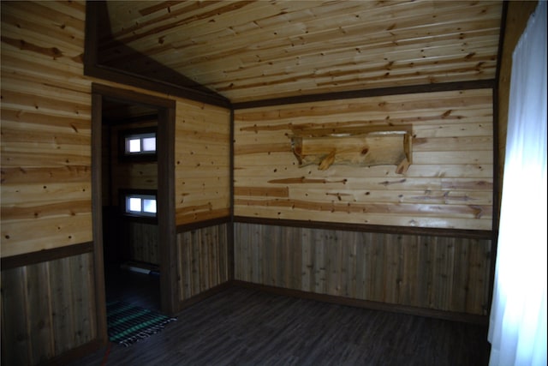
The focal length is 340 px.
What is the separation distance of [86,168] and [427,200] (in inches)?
125

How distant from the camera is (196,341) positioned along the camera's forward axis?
3.03m

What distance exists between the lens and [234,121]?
4.45 metres

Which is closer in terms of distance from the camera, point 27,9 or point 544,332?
point 544,332

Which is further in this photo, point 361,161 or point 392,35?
point 361,161

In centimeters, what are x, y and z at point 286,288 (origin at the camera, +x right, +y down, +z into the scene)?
(15, 129, 422)

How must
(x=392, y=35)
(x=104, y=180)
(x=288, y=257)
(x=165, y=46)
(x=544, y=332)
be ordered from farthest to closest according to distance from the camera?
(x=104, y=180), (x=288, y=257), (x=165, y=46), (x=392, y=35), (x=544, y=332)

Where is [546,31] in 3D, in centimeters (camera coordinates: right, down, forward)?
(116, -64, 146)

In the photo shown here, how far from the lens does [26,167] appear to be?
7.86 feet

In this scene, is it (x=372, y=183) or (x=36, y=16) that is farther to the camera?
(x=372, y=183)

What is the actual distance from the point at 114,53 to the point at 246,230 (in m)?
2.52

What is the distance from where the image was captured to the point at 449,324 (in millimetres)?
3365

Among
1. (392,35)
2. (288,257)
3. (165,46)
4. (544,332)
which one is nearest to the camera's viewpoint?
(544,332)

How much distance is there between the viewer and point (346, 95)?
12.5 ft

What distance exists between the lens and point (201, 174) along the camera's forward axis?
3.97m

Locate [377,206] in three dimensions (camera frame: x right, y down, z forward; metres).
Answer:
(1.11, 0.25, 3.72)

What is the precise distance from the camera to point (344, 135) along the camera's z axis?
12.4 ft

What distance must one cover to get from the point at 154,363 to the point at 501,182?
3353 millimetres

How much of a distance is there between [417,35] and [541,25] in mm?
1409

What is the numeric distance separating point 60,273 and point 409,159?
10.7 feet

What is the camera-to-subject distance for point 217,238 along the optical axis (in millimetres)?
4262

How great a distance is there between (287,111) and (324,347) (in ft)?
8.47

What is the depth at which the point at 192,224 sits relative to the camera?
3857mm
